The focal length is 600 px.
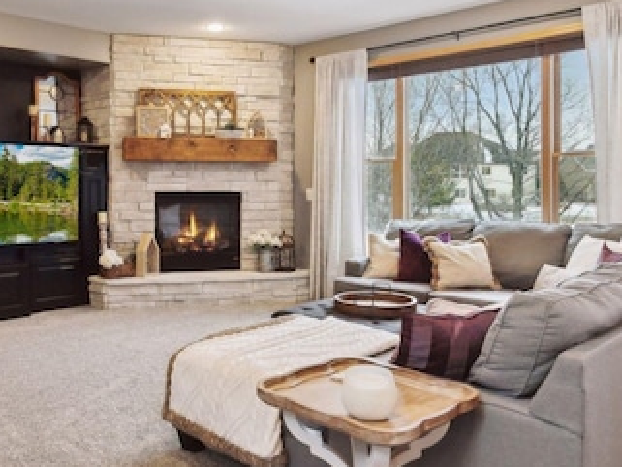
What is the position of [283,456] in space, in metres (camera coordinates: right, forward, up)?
(-0.11, 2.26, -0.79)

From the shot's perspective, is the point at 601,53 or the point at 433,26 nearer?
the point at 601,53

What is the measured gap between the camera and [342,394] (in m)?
1.64

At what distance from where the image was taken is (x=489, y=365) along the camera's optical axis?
1.91 m

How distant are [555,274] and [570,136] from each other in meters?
1.27

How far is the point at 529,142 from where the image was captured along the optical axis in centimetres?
503

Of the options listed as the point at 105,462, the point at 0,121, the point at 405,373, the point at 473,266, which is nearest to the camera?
the point at 405,373

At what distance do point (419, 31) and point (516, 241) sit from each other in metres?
2.04

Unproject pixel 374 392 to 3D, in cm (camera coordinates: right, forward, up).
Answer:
(14, 154, -38)

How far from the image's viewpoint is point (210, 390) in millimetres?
2419

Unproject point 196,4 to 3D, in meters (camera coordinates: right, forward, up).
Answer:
(-0.92, 4.66, 1.85)

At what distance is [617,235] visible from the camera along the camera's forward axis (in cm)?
419

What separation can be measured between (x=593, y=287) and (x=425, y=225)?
2.99 m

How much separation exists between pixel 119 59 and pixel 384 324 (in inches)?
149

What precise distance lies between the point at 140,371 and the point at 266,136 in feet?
10.1

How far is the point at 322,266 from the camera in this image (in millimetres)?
5967

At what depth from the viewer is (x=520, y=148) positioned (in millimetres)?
5072

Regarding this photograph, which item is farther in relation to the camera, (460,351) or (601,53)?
(601,53)

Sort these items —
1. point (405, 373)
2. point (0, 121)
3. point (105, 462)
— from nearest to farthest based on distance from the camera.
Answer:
point (405, 373)
point (105, 462)
point (0, 121)

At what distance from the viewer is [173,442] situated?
105 inches

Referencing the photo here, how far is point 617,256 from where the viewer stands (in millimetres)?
3873

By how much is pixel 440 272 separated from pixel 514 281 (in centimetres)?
52

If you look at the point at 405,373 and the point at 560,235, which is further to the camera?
the point at 560,235
